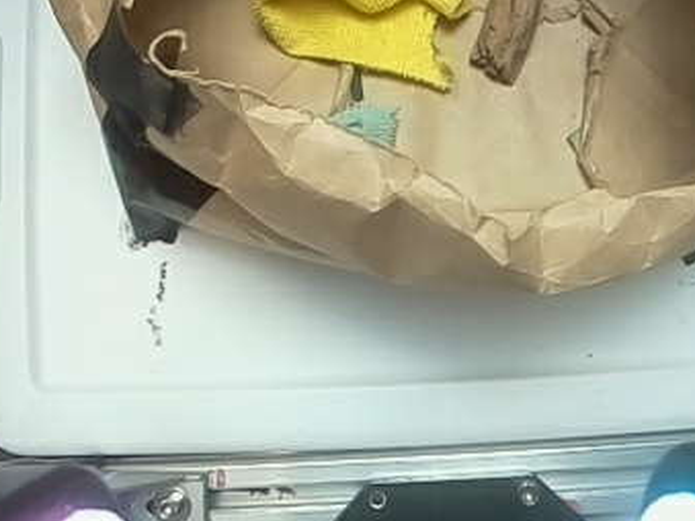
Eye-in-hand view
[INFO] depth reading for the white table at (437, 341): 28.1 cm
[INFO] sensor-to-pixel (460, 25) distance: 29.1 cm
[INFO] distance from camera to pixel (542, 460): 27.7 cm
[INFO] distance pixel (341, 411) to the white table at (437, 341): 4.9 cm
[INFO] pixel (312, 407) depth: 28.0 cm
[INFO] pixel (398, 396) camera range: 27.9 cm
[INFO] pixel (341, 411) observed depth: 28.0 cm
